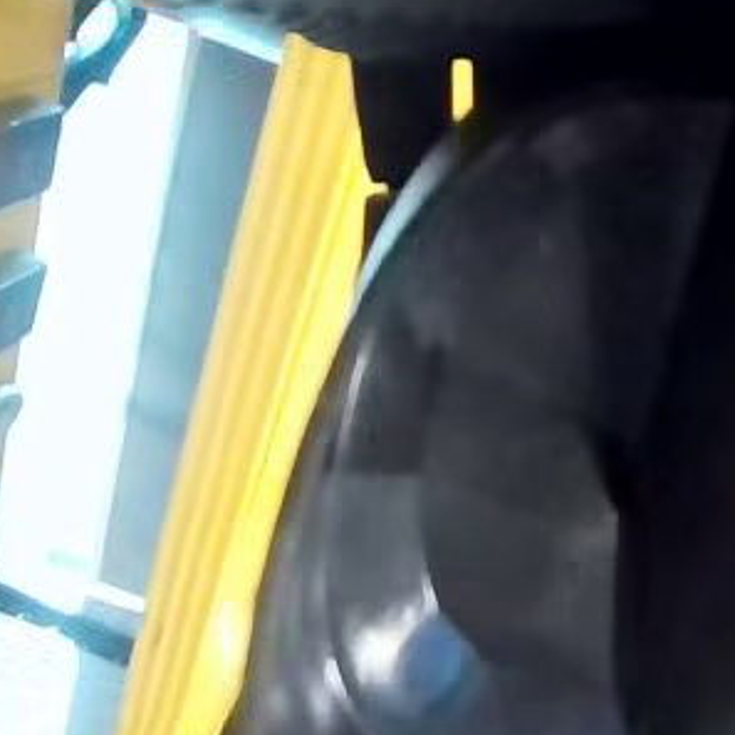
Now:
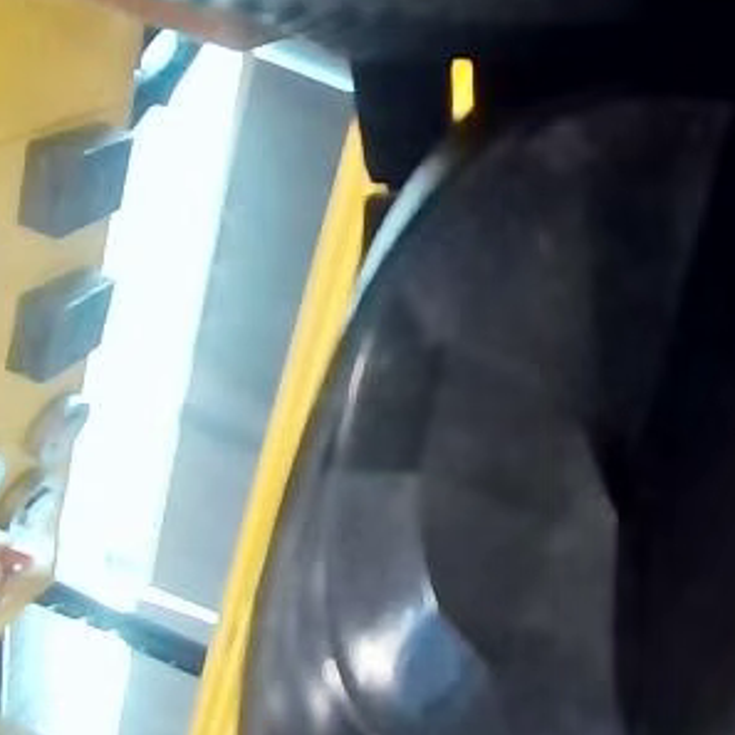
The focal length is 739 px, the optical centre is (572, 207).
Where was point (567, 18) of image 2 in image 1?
on the gripper
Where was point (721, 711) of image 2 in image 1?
on the gripper
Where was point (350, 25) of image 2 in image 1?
on the gripper
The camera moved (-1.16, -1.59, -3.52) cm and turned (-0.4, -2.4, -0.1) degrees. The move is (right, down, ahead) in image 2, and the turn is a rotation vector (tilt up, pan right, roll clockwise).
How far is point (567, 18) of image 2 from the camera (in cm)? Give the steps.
Same point in image 1: it moves with the camera, so can't triangulate
Depth ≈ 6.3 cm
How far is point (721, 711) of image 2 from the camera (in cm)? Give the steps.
Same point in image 1: it moves with the camera, so can't triangulate
Depth ≈ 6.1 cm
